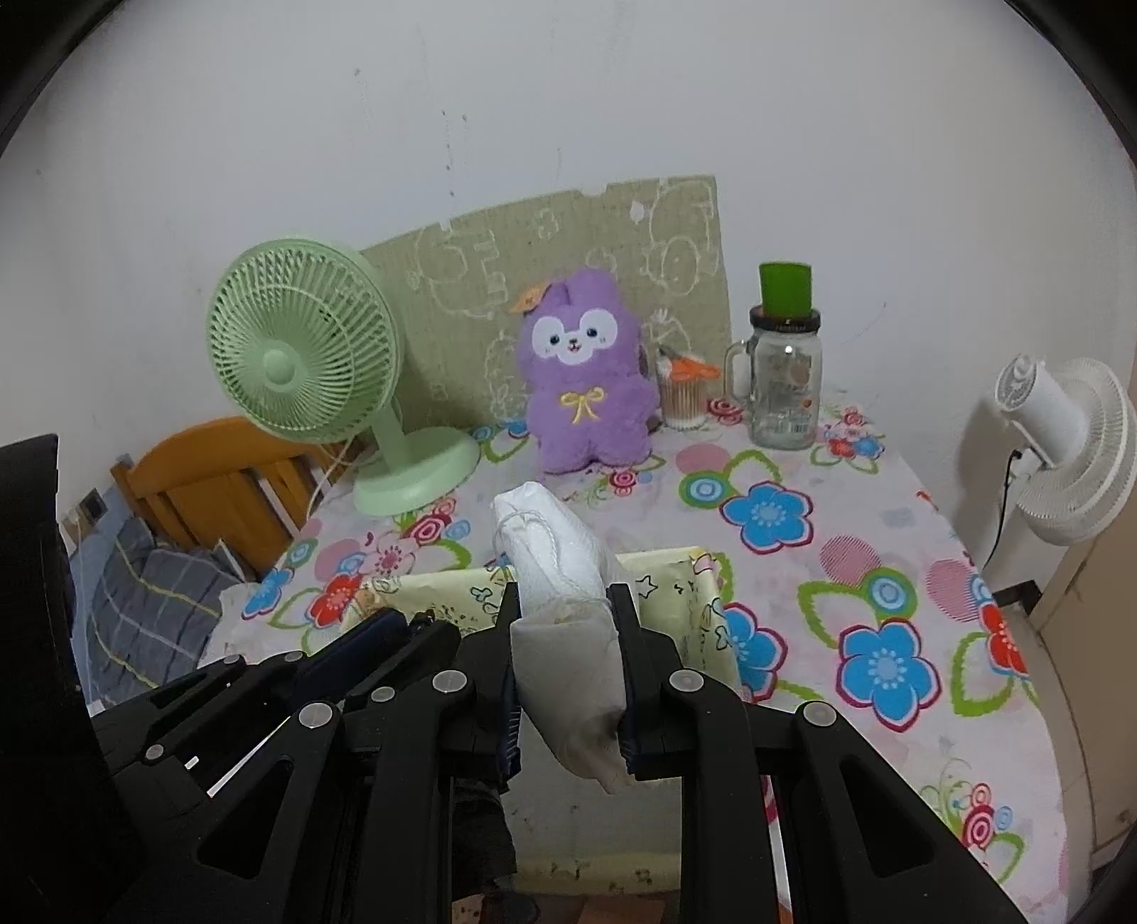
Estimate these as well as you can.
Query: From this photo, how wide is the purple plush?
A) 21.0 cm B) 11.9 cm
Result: B)
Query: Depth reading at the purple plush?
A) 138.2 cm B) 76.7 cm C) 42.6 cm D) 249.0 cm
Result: C)
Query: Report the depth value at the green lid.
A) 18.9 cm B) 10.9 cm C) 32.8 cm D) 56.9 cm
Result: C)
